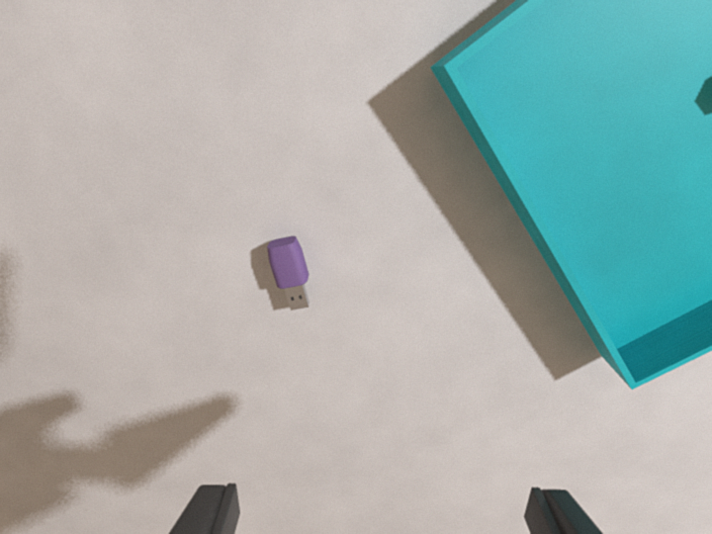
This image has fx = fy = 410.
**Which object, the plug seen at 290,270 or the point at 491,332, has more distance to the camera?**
point at 491,332

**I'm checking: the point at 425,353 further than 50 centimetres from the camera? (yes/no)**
No.

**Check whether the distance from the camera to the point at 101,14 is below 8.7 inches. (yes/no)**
Yes.

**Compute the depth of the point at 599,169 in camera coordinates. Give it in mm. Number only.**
160

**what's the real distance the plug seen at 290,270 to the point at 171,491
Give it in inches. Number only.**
6.6

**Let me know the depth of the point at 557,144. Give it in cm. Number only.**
15.6

